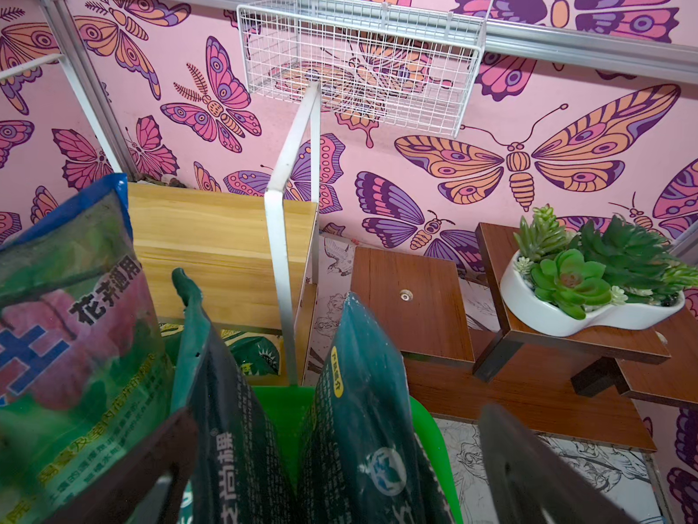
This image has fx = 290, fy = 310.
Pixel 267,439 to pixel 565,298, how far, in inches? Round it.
10 inches

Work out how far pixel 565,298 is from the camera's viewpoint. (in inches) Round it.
10 inches

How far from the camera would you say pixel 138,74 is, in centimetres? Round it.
61 centimetres

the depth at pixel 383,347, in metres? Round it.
0.17 metres

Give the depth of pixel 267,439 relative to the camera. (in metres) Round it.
0.22 metres

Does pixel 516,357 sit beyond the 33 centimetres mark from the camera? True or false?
True

